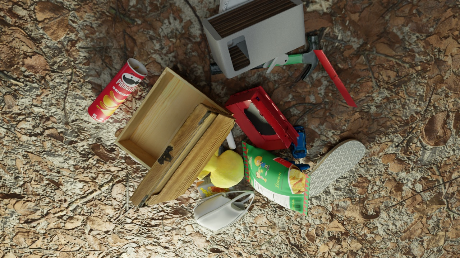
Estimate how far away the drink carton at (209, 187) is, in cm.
119.3
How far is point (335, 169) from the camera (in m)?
1.116
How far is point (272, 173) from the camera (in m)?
1.015
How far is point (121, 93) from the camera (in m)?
0.972
